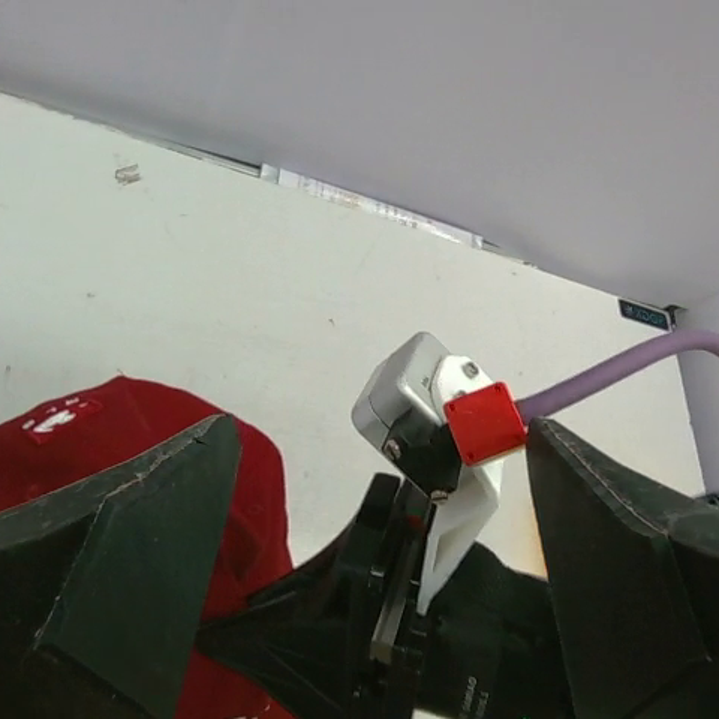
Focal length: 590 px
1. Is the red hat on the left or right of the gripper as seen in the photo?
left
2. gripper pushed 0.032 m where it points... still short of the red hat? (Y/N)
Y.
